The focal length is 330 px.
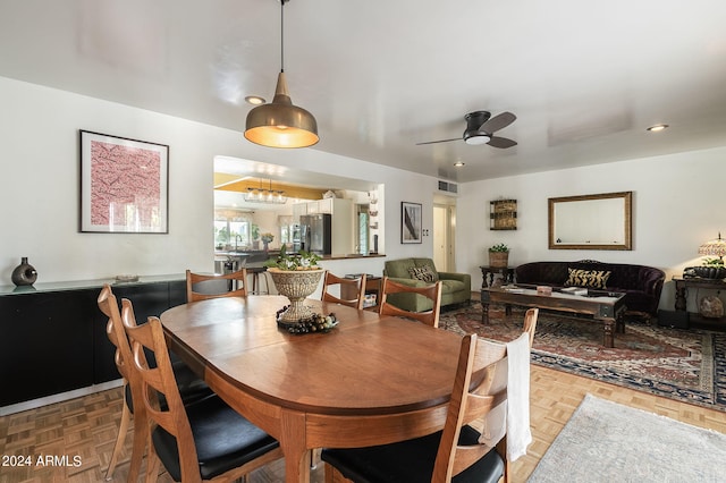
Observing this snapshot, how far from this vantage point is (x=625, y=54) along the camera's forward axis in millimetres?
2229

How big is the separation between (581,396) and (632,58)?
2444mm

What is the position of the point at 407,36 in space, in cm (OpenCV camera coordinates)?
(27, -124, 201)

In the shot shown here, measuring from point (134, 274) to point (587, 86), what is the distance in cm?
420

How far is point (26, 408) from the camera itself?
2.39m

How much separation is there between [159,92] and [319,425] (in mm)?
3000

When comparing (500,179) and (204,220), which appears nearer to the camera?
(204,220)

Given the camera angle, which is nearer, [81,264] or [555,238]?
[81,264]

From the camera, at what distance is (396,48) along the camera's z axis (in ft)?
6.98

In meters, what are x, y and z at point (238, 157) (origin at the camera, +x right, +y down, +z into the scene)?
(-1.39, -0.95, 3.75)

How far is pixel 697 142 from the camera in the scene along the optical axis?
4.29 m

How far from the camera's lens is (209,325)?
1.59m

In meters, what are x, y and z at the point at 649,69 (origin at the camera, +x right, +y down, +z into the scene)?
(2.07, -1.24, 2.42)

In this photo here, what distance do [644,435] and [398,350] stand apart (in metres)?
1.90

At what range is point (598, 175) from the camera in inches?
219

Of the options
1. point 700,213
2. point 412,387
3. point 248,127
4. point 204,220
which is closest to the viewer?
point 412,387

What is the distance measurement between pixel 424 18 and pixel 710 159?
526 cm

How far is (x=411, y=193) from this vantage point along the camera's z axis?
602 centimetres

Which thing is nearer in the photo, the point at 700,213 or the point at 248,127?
the point at 248,127

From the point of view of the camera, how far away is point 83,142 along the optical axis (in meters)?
2.79

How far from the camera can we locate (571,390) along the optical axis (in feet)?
8.64

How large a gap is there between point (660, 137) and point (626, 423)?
3.66 m

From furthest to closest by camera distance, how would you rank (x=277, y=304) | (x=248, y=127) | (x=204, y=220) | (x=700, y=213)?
1. (x=700, y=213)
2. (x=204, y=220)
3. (x=277, y=304)
4. (x=248, y=127)
